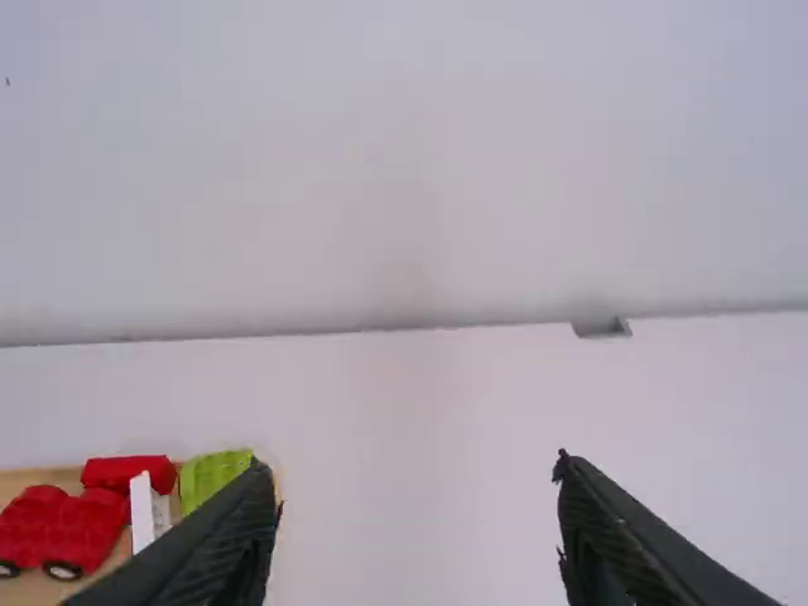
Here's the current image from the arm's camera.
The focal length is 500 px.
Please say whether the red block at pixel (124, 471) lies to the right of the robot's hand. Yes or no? no
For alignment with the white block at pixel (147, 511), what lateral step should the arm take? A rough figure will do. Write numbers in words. one hundred ninety-eight millimetres left
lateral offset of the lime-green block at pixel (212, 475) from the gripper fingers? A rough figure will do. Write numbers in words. one hundred sixty-five millimetres left
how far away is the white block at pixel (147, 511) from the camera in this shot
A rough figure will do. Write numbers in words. three hundred sixty millimetres
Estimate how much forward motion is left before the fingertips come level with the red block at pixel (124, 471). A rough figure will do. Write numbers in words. two hundred twenty-seven millimetres
